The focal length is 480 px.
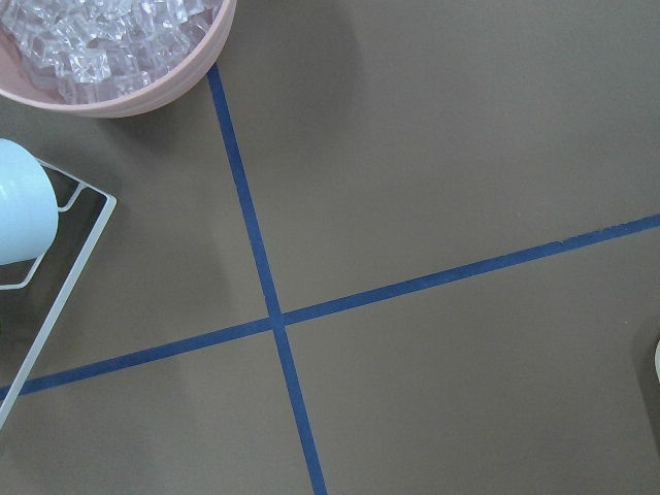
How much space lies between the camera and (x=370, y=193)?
38.4 cm

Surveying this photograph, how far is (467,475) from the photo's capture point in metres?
0.376

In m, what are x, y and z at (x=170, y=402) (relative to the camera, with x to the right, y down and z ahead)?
(-0.125, 0.119, 0.375)

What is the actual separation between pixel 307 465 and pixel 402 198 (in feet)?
0.732

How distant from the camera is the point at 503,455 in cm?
37.7

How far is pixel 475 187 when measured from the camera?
1.263 feet

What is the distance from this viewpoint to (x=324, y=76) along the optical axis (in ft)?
1.269

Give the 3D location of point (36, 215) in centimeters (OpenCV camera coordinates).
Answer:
(-17.0, -2.0, 27.7)

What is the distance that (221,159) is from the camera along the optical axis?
0.383 metres

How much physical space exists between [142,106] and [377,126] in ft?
0.578

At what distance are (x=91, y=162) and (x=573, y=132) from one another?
1.274ft

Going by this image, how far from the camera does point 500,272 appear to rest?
1.255ft

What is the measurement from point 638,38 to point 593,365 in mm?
270

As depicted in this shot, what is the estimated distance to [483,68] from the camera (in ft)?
1.275

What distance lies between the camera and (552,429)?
1.240ft

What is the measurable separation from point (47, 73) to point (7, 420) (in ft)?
0.870

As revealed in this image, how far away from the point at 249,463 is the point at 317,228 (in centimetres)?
19.1

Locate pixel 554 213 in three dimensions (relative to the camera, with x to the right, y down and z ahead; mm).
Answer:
(179, -29, 385)
